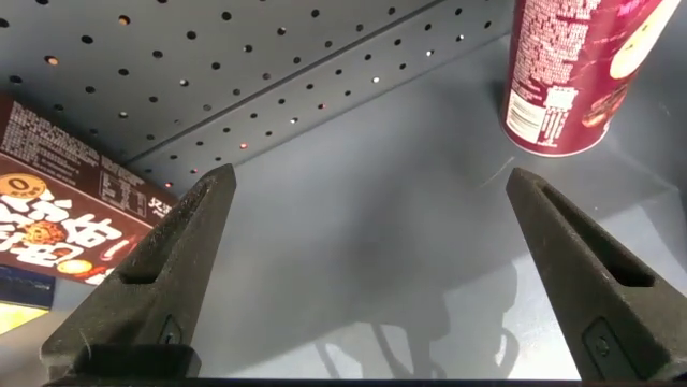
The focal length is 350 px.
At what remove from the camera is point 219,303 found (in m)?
0.249

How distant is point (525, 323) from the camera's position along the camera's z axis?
0.195 m

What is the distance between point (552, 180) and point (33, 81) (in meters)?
0.310

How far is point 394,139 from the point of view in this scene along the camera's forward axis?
0.886ft

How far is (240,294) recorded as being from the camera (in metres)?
0.247

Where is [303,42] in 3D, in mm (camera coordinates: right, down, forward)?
(-26, -100, 234)

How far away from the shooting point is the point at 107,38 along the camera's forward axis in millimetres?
193

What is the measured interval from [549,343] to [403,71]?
0.681 feet

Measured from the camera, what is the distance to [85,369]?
6.2 cm

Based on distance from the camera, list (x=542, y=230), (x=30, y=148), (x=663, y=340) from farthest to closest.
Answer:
(x=30, y=148), (x=542, y=230), (x=663, y=340)

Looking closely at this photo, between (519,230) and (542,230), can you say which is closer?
(542,230)

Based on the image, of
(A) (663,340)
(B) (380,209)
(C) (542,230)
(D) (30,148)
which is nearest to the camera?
(A) (663,340)

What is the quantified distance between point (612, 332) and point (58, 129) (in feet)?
0.880

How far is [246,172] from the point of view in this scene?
295mm

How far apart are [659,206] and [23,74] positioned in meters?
0.362

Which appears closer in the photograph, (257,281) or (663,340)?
(663,340)

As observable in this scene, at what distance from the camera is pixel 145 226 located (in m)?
0.246

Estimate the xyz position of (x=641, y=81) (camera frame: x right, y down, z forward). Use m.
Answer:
(0.203, -0.077, 0.241)

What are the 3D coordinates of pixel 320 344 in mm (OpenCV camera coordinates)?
(-13, 91, 218)

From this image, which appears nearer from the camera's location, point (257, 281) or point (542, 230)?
point (542, 230)

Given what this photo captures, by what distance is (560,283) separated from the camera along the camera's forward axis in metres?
0.095

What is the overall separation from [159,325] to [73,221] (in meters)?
0.189

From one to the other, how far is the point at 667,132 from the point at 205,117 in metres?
0.302
